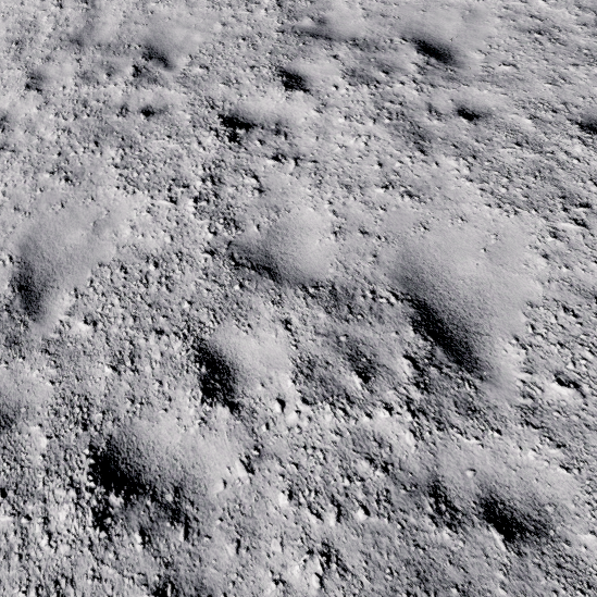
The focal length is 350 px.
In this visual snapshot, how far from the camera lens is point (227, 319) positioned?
319 cm

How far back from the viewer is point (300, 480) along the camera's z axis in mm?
2481

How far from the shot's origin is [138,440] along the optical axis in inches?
106

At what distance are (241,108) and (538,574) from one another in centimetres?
541

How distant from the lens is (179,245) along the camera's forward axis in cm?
367

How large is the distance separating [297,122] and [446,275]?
270cm

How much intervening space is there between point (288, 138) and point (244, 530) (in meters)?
4.07

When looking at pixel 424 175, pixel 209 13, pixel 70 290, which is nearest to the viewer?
pixel 70 290

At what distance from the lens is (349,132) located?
14.0 ft

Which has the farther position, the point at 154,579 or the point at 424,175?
the point at 424,175

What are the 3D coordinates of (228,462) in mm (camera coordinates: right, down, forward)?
(-534, 1256, 2573)

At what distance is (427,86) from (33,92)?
575 centimetres

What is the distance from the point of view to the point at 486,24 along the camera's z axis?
5.18 m

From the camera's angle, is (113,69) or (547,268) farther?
(113,69)

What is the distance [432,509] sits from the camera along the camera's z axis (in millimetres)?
2336

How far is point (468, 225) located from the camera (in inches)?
137

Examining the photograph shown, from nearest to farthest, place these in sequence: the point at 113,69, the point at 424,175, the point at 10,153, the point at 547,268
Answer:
the point at 547,268, the point at 424,175, the point at 10,153, the point at 113,69

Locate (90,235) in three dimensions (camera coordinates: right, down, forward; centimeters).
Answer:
(-233, -70, 384)

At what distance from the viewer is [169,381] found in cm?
294

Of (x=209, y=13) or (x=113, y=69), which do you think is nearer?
(x=113, y=69)

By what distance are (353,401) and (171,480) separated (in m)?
1.52

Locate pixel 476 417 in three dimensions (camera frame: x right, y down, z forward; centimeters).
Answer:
(133, 89, 262)

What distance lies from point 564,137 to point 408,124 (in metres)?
1.64
